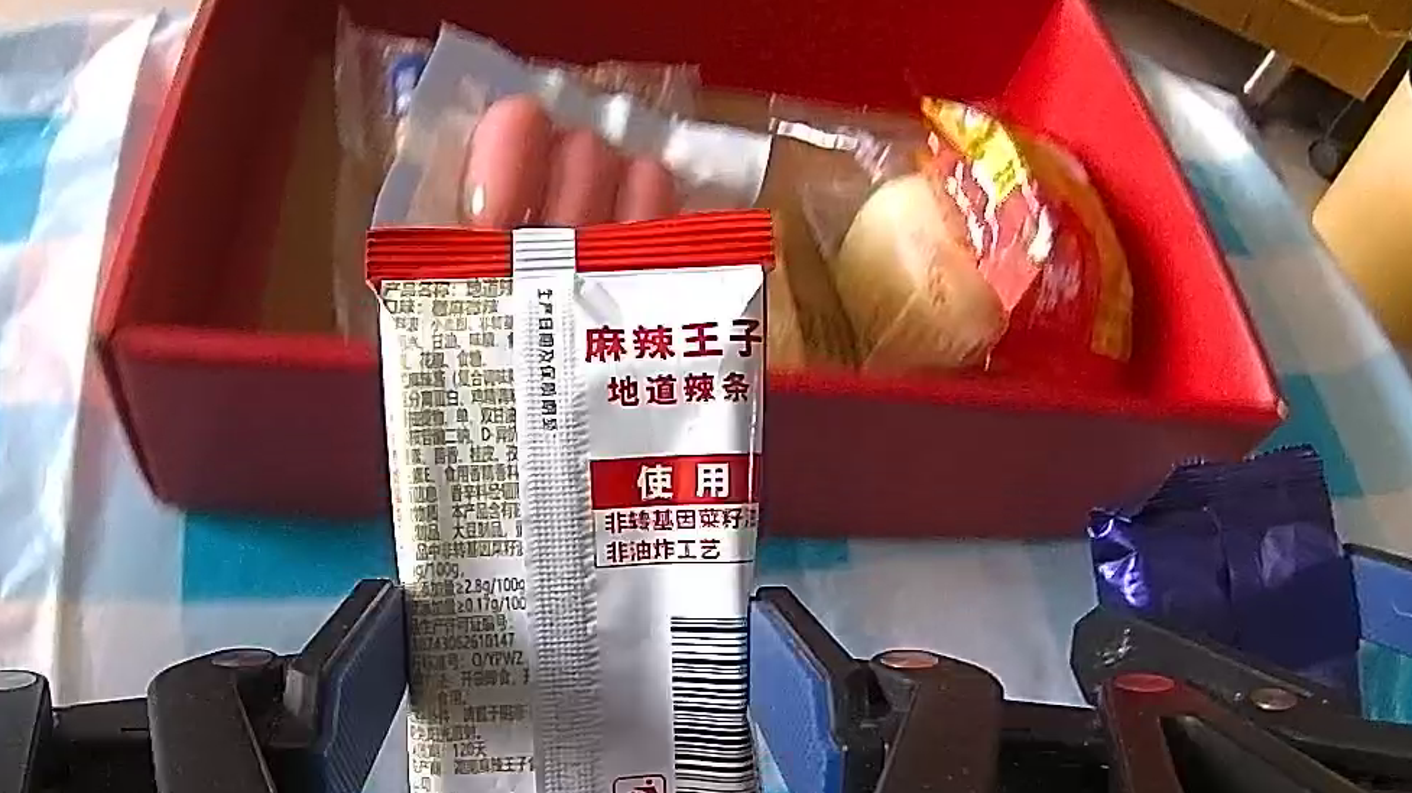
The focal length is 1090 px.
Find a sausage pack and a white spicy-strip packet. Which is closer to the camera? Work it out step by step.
Sausage pack: pixel (573, 155), depth ≈ 24.6 cm
White spicy-strip packet: pixel (587, 487), depth ≈ 15.0 cm
Comparison: 15.0 < 24.6
Answer: white spicy-strip packet
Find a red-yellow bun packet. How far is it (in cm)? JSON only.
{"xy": [1006, 241], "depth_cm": 26.9}
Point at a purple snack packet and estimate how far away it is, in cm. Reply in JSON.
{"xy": [1223, 559], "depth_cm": 16.5}
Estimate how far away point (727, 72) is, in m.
0.362
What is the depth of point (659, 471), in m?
0.149
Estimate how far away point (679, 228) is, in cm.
15.5
